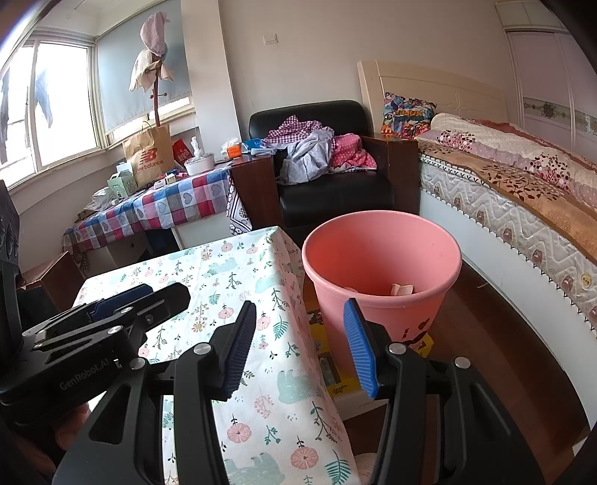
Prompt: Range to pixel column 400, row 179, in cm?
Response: roughly 104.8 cm

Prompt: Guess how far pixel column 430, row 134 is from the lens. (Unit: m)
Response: roughly 1.104 m

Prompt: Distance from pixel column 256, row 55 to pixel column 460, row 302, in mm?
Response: roughly 1928 mm

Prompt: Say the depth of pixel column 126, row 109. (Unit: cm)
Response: roughly 124.3 cm

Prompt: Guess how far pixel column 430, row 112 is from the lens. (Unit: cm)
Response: roughly 119.9 cm

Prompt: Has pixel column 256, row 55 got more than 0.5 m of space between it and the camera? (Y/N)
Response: Y

